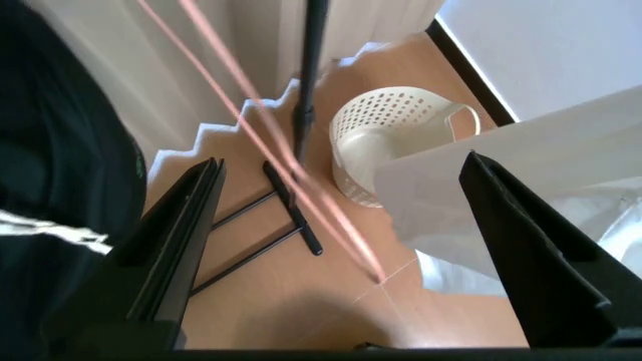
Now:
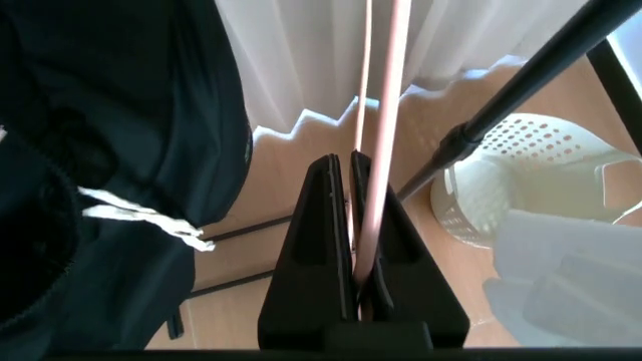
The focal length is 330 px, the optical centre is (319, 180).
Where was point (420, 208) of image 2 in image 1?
[328, 187]
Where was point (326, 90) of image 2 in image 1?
[214, 101]
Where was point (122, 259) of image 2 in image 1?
[32, 273]
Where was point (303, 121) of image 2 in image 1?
[203, 135]
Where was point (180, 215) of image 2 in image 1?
[81, 224]
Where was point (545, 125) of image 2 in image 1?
[402, 94]
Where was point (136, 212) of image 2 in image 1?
[34, 226]
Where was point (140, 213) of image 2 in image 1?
[39, 226]
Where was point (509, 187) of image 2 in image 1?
[394, 151]
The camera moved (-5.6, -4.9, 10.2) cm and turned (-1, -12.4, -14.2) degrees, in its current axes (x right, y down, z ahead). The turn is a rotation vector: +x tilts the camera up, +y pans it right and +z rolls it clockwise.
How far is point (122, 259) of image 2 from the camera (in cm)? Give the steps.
Match in image 1: (32, 273)
Lens distortion: small
Without the rotation = (32, 273) rotated by (1, 12.4, 14.2) degrees = (129, 200)
Shift in y = 200 − 259 = -59 px
Pixels from centre = 200 − 180 = 20 px
Depth = (focal length × move down − pixels from centre × move ahead) ÷ shift = (330 × (-4.9) − 20 × 10.2) ÷ (-59) = (-1617 − 204) ÷ (-59) = -1821 ÷ (-59) = 30.9 cm
